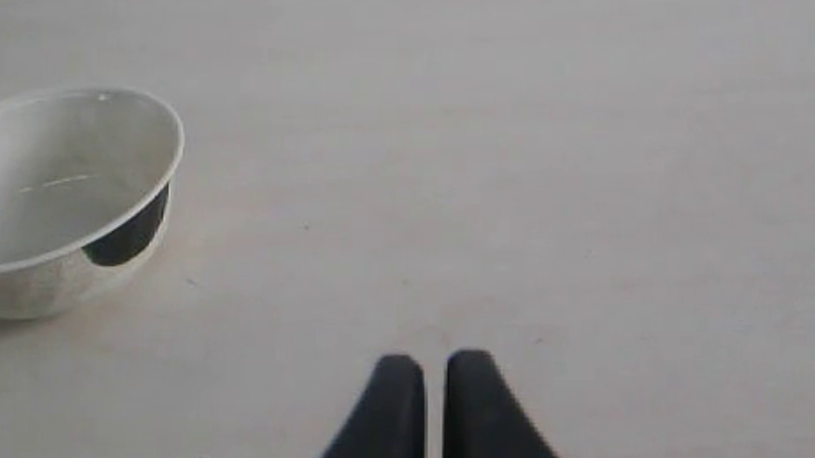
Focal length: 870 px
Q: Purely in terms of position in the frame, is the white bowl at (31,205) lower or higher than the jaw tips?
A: Higher.
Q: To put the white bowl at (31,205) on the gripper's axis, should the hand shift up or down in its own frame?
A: Down.
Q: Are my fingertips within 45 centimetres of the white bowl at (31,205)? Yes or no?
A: Yes.
